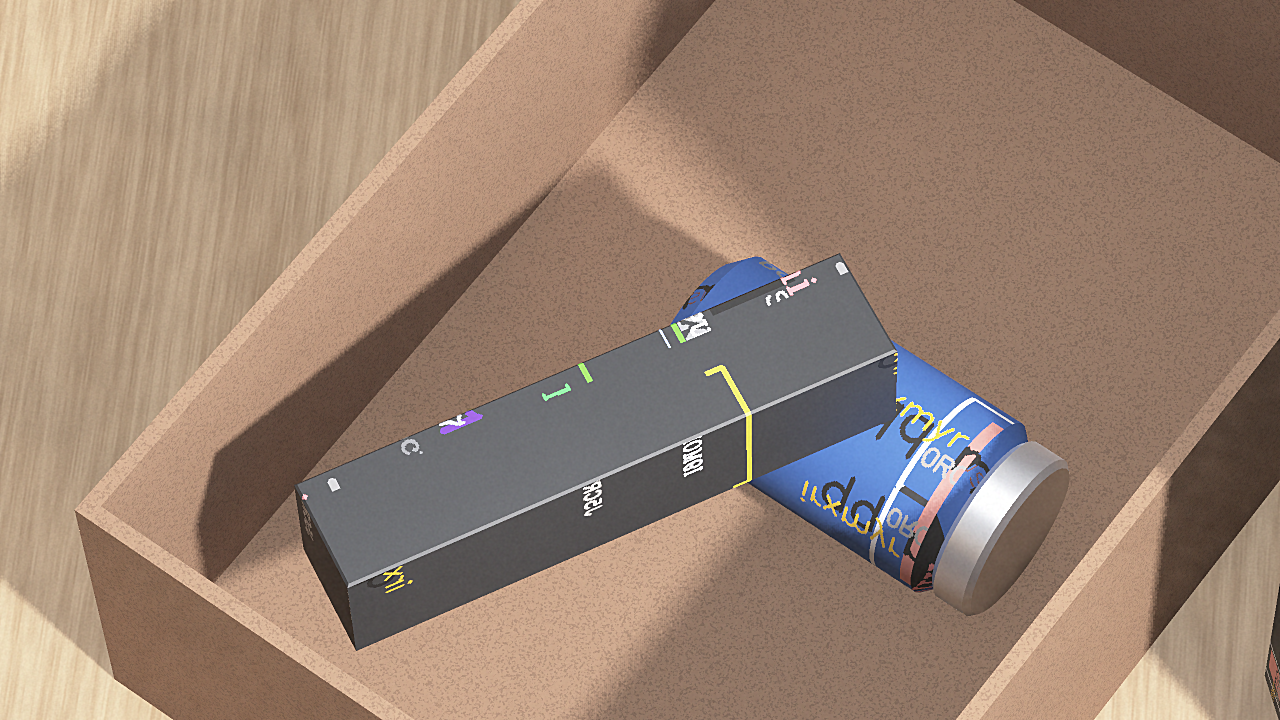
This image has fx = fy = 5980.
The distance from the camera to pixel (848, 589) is 6 feet.
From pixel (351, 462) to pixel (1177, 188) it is 1 foot.
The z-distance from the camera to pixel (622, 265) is 6 feet.
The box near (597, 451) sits 6 feet from the camera.
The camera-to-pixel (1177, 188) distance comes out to 6 feet.
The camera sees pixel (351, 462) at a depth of 6 feet.
